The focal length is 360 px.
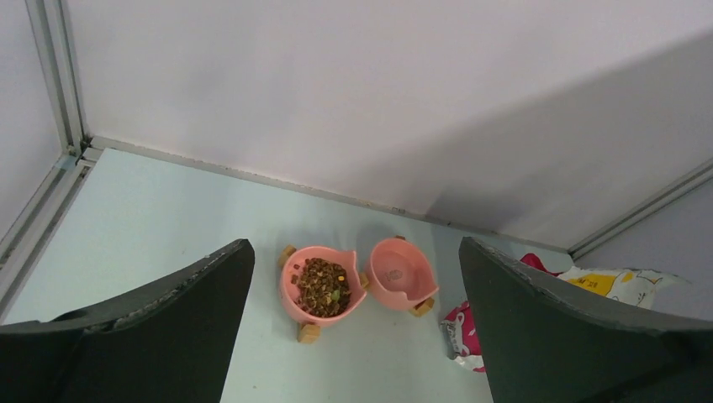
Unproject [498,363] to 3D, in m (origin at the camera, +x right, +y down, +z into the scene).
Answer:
(0.043, 0.050, 0.110)

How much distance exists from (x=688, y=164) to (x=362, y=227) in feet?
2.345

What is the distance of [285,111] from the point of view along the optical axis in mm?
606

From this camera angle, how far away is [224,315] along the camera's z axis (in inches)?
4.67

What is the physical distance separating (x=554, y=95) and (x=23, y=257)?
2.719ft

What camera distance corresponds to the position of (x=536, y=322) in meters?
0.087

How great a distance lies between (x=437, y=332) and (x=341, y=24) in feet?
1.752

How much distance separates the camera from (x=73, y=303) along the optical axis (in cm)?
45.7

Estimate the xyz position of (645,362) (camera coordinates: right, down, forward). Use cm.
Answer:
(4.3, 2.4, 5.4)

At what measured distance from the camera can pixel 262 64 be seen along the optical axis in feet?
1.783

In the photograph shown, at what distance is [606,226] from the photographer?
93.9 centimetres

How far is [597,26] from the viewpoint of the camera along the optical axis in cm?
52.9

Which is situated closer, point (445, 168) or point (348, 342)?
point (348, 342)

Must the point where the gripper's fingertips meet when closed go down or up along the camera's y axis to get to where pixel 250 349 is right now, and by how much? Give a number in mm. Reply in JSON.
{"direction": "down", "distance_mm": 190}

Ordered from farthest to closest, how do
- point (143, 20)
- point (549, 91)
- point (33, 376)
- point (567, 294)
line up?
point (549, 91) → point (143, 20) → point (567, 294) → point (33, 376)

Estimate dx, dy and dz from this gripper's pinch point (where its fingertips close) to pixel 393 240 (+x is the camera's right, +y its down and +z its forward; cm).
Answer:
(6.7, 5.4, 53.0)

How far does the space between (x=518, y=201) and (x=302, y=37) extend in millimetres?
599

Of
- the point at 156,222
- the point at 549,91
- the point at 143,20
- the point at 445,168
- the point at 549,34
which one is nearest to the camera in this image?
the point at 143,20

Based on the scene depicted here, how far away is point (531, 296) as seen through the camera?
0.291ft

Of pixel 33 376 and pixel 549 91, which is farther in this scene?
pixel 549 91

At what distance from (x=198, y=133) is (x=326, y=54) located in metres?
0.271

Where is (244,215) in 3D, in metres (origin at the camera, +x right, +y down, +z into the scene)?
(-0.204, 0.024, 0.644)

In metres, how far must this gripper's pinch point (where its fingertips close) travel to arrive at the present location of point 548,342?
0.082

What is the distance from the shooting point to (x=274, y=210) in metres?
0.677

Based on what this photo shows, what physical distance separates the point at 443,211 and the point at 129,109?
0.648 m

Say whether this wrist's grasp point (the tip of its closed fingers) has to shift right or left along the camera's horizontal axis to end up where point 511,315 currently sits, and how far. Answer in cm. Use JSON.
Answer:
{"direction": "right", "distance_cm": 4.4}
